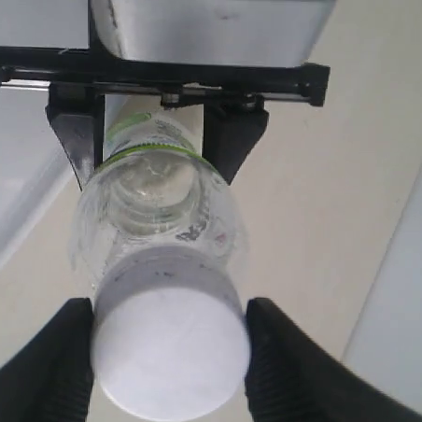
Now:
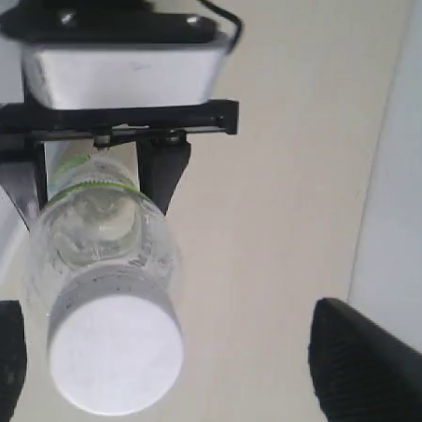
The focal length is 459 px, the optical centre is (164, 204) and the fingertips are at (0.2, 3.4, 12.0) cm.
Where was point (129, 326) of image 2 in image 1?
[188, 328]
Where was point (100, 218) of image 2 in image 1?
[155, 182]
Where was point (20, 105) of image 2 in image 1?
[84, 51]
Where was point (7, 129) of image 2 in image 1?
[67, 76]
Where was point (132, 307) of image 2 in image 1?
[198, 305]
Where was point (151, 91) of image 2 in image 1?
[237, 47]
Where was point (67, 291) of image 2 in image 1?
[122, 267]
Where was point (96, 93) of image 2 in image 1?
[172, 45]
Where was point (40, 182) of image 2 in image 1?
[98, 137]
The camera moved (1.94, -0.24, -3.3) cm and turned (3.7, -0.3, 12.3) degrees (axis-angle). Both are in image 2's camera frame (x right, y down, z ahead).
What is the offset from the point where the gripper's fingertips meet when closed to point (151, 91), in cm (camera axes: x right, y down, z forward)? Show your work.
Same point in image 1: (237, 47)
Lens distortion: small
With the camera's turn undone = (237, 47) rotated by (-3.7, 0.3, -12.3) degrees = (207, 67)
Shift in x = 207 − 151 = 56 px
Pixels from centre = 207 − 164 = 43 px
Depth = (focal length × move right − pixels from centre × move ahead) / shift = (459 × 1.94 − 43 × (-3.3)) / 56 = (890.46 − (-141.9)) / 56 = 1032.36 / 56 = 18.4 cm
Right of the camera = (x − centre x) × depth / focal length = (151 − 164) × 18.4 / 459 = -0.5 cm
Down from the camera = (y − centre y) × depth / focal length = (91 − 204) × 18.4 / 459 = -4.5 cm
Offset = (right, down, depth) − fingertips = (-0.5, -4.5, 18.4) − (0.2, 3.4, 12.0) = (-0.7, -7.9, 6.4) cm
Between the fingers? no
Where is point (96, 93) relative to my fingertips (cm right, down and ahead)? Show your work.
Same point in image 1: (172, 45)
Lens distortion: small
With the camera's turn undone = (172, 45) rotated by (-3.7, 0.3, -12.3) degrees = (144, 79)
Shift in x = 144 − 96 = 48 px
Pixels from centre = 144 − 164 = -20 px
Depth = (focal length × move right − pixels from centre × move ahead) / shift = (459 × 1.94 − (-20) × (-3.3)) / 48 = (890.46 − 66) / 48 = 824.46 / 48 = 17.2 cm
Right of the camera = (x − centre x) × depth / focal length = (96 − 164) × 17.2 / 459 = -2.5 cm
Down from the camera = (y − centre y) × depth / focal length = (93 − 204) × 17.2 / 459 = -4.2 cm
Offset = (right, down, depth) − fingertips = (-2.5, -4.2, 17.2) − (0.2, 3.4, 12.0) = (-2.7, -7.6, 5.2) cm
Between the fingers? no
